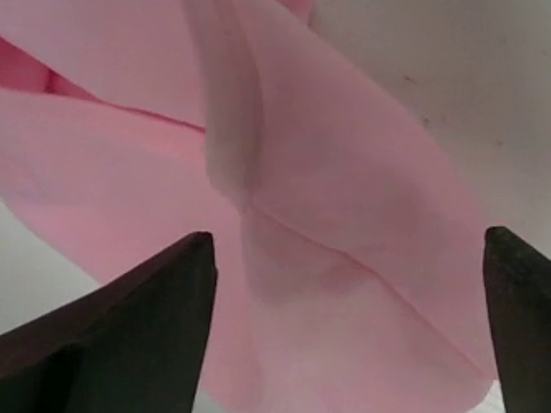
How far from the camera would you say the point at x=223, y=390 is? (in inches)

11.3 in

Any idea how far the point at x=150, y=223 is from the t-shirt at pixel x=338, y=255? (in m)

0.087 m

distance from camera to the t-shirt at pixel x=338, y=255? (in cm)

25.5 cm

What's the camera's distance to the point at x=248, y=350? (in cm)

27.9 cm

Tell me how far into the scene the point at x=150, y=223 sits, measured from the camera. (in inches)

11.6 in

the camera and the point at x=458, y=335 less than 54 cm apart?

yes

